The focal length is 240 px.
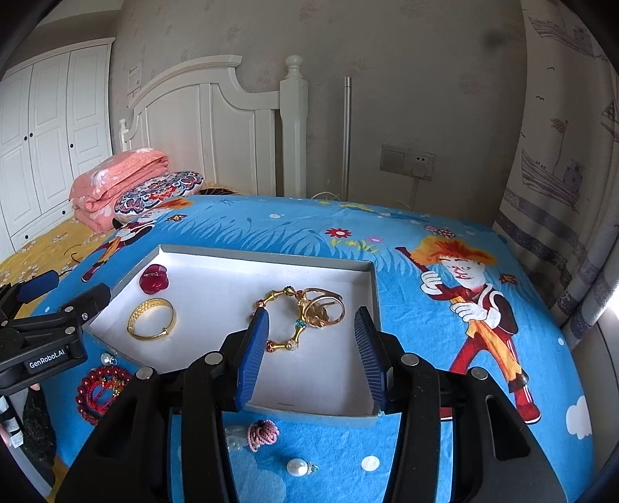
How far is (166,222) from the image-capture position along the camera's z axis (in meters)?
0.42

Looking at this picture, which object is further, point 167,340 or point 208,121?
point 208,121

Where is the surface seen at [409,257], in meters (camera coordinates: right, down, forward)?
(0.142, 0.002, 0.326)

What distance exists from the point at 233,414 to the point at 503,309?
0.32 m

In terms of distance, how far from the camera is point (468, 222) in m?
0.45

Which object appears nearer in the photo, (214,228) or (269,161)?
(214,228)

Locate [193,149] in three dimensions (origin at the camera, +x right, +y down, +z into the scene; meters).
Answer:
(-0.568, -0.513, 0.966)

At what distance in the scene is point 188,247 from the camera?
28.8 centimetres

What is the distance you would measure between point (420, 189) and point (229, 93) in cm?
80.7

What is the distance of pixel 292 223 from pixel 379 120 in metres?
0.50

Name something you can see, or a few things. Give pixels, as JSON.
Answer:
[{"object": "pink cord knot", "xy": [263, 433]}]

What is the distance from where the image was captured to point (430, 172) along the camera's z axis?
2.159ft

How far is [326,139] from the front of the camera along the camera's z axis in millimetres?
753

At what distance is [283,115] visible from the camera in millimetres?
699

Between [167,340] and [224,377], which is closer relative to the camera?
[224,377]

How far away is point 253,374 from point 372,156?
0.77 m

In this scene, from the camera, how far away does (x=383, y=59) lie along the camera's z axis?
0.53 metres

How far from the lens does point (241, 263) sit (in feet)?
0.92
